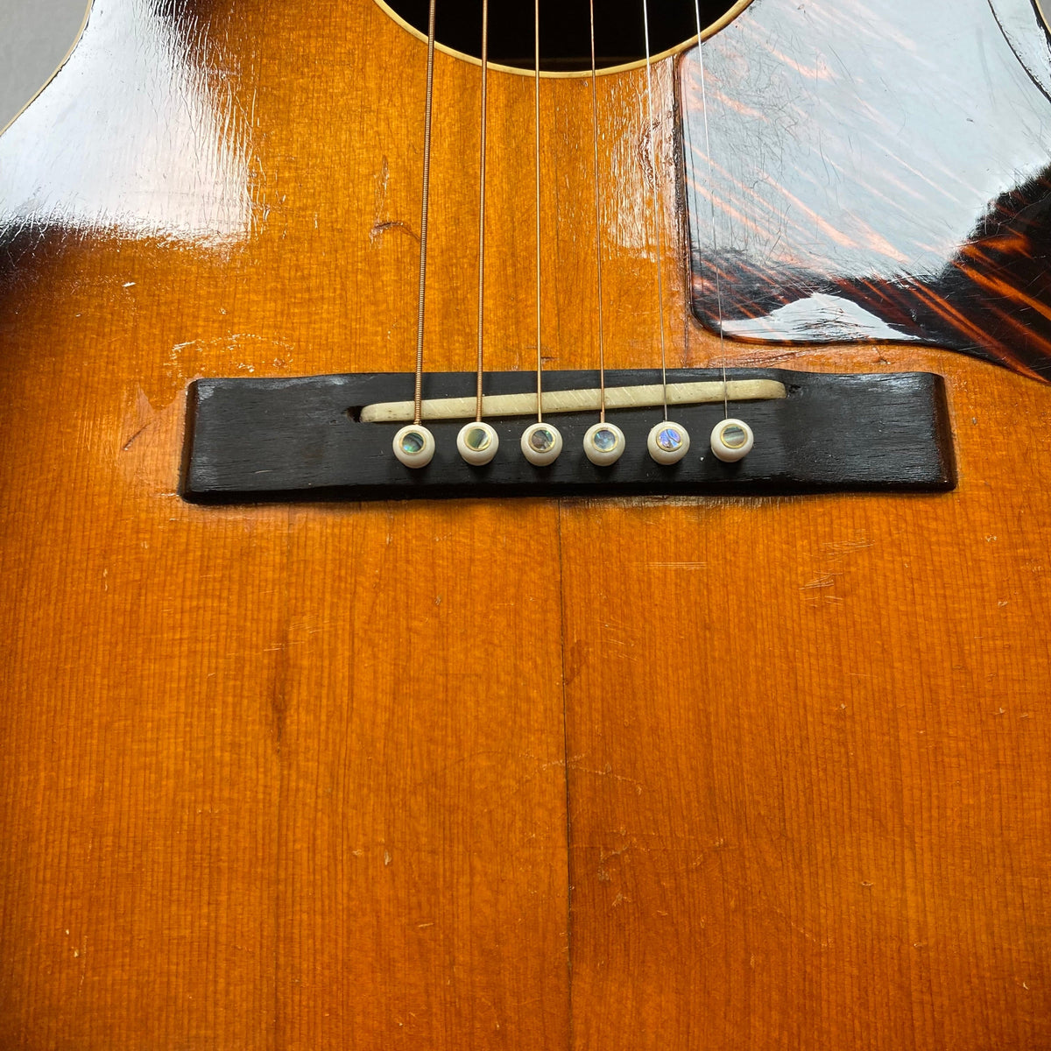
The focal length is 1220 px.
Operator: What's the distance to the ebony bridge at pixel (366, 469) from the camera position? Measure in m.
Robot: ~0.259 m
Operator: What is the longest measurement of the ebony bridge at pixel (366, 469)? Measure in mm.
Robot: ~164 mm
